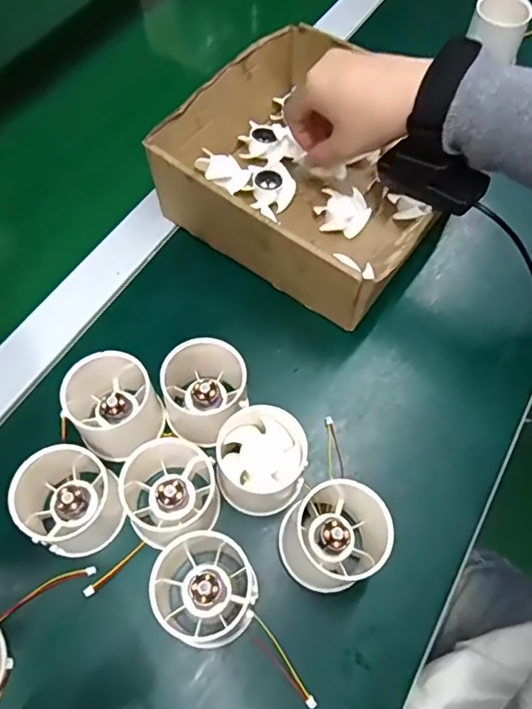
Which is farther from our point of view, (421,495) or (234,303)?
(234,303)

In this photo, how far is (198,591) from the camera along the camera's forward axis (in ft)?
0.95

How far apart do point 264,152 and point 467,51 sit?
0.20m

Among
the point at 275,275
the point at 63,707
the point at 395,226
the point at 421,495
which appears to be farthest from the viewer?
the point at 395,226

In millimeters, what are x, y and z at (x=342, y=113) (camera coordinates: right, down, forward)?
(50, -157, 356)

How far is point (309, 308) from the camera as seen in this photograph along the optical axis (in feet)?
1.35

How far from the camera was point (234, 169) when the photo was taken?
45.0 centimetres

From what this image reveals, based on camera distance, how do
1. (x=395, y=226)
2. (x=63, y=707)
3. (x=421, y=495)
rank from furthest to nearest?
(x=395, y=226) → (x=421, y=495) → (x=63, y=707)

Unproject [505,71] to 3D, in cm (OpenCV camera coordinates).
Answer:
(13.7, -16.2, 31.2)

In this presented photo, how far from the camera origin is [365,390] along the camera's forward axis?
385 millimetres

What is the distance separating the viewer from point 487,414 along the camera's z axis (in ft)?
1.25

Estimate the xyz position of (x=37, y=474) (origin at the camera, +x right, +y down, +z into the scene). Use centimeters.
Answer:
(-13.8, 7.2, 33.0)

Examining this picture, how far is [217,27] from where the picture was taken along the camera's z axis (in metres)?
1.29

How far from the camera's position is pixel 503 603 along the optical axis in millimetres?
497

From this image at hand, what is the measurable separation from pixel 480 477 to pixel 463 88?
9.45 inches

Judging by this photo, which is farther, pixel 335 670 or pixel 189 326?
pixel 189 326

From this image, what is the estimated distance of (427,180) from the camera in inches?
13.95

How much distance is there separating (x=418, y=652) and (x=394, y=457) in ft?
0.38

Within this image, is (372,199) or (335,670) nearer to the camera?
(335,670)

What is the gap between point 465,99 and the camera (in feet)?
1.04

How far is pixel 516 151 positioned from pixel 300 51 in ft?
0.79

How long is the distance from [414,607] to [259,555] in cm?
9.5
